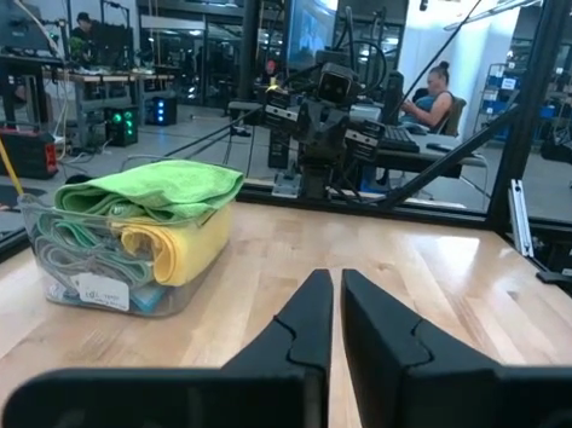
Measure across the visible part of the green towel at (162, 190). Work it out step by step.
True span ≈ 20.3 cm
Edges: (58, 190), (238, 190)
Span in the image = 238 - 58 = 180 px
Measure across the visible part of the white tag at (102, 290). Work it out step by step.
True span ≈ 5.4 cm
Edges: (75, 284), (128, 296)
Span in the image = √((128 - 75)² + (296 - 284)²) = 54 px
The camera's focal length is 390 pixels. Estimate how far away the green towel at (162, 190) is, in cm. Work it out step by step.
Distance from the camera = focal length × true span / span in the image = 390 × 20.3 / 180 = 44.0 cm
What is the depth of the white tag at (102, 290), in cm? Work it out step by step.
Distance from the camera = focal length × true span / span in the image = 390 × 5.4 / 54 = 39.0 cm
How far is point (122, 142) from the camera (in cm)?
406.1
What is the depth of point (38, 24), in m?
3.382
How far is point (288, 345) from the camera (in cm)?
6.4
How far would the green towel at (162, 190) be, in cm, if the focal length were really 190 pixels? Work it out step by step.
Distance from the camera = focal length × true span / span in the image = 190 × 20.3 / 180 = 21.4 cm
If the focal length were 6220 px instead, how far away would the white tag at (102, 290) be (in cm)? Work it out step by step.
Distance from the camera = focal length × true span / span in the image = 6220 × 5.4 / 54 = 622.0 cm
